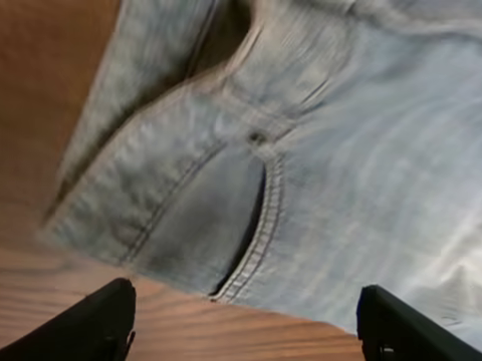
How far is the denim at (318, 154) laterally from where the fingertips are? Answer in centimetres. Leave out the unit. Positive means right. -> +4.3
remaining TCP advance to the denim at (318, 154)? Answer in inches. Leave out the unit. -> 4.7
